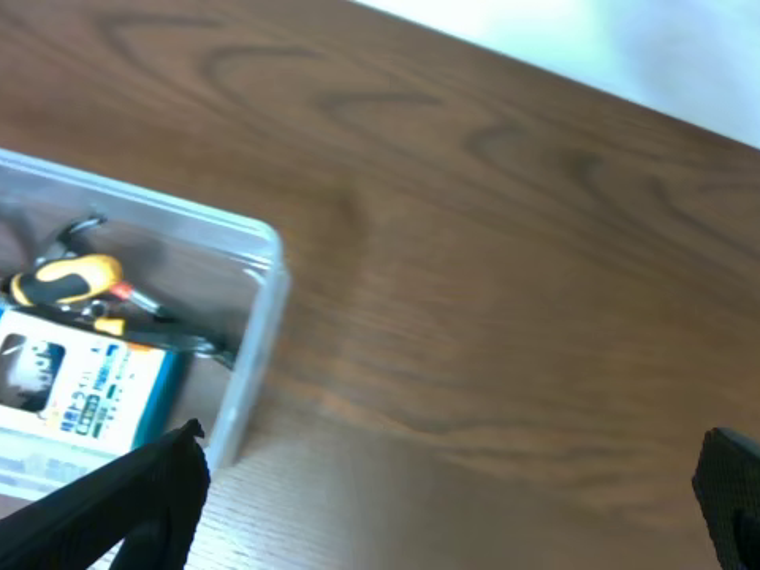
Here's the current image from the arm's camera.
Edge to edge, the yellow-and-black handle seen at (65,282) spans 0.030 meters.
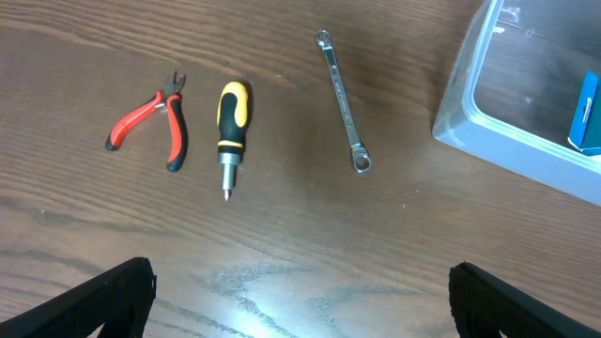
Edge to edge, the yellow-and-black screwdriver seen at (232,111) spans 0.024 meters.
